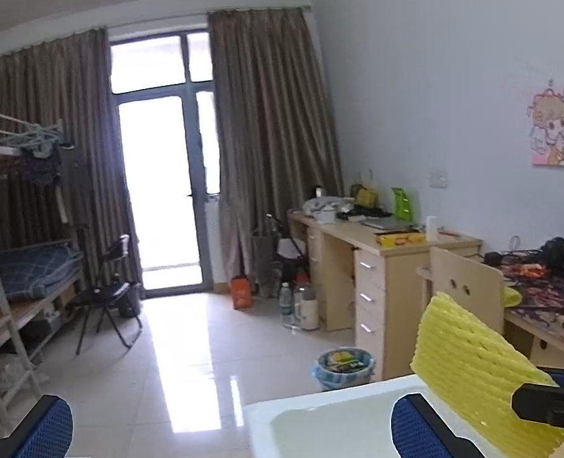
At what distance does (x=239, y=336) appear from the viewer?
2.597 m

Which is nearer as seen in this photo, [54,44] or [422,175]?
[422,175]

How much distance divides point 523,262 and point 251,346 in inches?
69.99

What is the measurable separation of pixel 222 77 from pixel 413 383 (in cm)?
354.4

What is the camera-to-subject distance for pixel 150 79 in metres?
3.463

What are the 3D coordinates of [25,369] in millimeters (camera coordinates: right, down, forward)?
(-1277, 677, 1524)

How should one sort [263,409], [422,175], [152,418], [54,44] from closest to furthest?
[263,409]
[152,418]
[422,175]
[54,44]

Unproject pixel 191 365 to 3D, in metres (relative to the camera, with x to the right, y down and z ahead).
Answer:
(-0.543, 0.826, 2.193)

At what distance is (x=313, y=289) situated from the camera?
2.780 meters

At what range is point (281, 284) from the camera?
298.8 centimetres

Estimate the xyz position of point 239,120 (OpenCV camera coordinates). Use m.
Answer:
(-0.367, -1.008, 3.466)

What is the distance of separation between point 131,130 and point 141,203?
736 mm

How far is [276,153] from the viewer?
11.669ft

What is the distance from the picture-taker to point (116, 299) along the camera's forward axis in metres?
2.513

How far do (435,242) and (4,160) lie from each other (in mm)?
2704

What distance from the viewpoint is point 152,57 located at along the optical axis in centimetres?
344.3

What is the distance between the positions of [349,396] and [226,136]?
3.373m

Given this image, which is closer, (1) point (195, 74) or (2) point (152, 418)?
(2) point (152, 418)

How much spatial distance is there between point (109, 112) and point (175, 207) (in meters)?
1.134

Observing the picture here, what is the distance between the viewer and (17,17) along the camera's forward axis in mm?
2788

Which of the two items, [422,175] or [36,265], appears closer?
[422,175]

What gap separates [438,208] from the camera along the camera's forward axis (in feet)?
6.903

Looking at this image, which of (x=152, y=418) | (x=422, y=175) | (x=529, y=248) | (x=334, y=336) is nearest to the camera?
(x=529, y=248)
